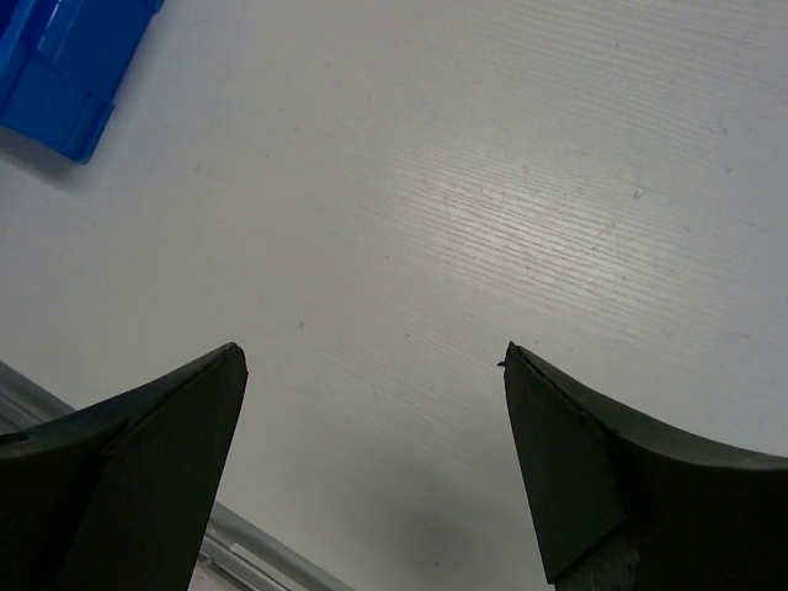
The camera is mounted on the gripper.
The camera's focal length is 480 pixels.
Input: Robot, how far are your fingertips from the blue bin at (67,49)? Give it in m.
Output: 0.343 metres
